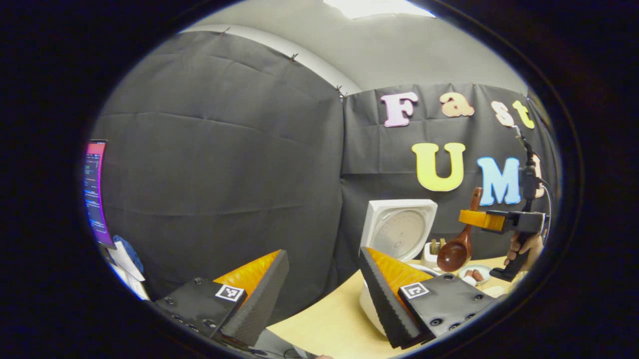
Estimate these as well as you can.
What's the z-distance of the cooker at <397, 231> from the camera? roughly 17.4 inches
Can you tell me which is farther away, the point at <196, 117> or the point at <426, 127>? the point at <426, 127>
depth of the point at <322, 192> roughly 41.4 inches
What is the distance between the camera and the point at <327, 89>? roughly 44.4 inches
